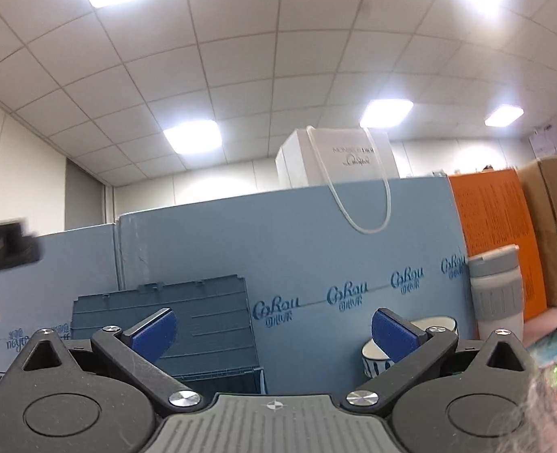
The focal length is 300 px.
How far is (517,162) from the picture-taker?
4.42 metres

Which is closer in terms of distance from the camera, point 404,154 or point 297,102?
point 297,102

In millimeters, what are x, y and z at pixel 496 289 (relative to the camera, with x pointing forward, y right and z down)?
(309, 280, 77)

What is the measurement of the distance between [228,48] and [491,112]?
3.92 meters

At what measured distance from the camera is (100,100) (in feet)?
7.14

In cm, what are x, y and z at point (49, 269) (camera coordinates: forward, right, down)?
(31.0, -30.0, 5.3)

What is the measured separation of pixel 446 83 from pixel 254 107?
2.23 m

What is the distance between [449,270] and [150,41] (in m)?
2.26

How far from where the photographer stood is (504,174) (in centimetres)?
44.1

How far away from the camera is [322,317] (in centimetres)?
32.9

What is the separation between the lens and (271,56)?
87.12 inches

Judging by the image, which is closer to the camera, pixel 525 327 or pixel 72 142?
pixel 525 327

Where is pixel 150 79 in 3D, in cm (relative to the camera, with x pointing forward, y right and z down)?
(213.4, -105.0, -122.7)

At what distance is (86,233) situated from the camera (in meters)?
0.33

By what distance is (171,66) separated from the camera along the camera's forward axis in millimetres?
2054

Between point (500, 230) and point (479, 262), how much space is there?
0.495 ft

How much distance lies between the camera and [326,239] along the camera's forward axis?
350 millimetres

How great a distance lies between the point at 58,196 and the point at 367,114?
373.2 centimetres

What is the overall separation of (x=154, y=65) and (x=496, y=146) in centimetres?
560.8

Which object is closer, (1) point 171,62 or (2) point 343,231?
(2) point 343,231

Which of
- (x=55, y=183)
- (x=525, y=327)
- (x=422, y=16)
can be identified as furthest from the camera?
(x=55, y=183)

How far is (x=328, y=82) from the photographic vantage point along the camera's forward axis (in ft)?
8.85

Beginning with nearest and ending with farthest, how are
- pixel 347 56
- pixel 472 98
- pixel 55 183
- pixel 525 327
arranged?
pixel 525 327, pixel 347 56, pixel 55 183, pixel 472 98
